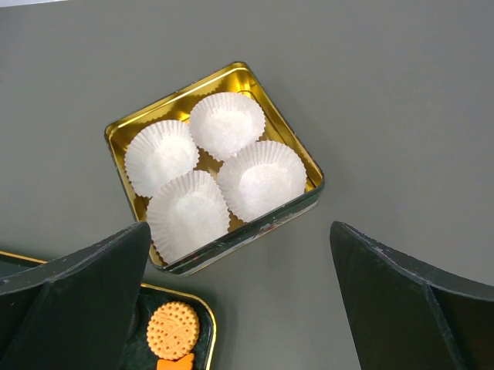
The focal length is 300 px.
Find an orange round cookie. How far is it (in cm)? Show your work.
Position in the image: (174, 323)
Opposite edges: (147, 330), (198, 330)
Apparent size = 198 - 147 = 51 px
Physical size ≈ 4.8 cm
Distance from the camera = focal length × physical size / apparent size = 300 × 4.8 / 51 = 28.2 cm
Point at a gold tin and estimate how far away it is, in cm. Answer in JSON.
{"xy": [235, 77], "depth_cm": 34.3}
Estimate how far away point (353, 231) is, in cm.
12.6
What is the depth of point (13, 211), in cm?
35.7
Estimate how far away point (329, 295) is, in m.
0.28
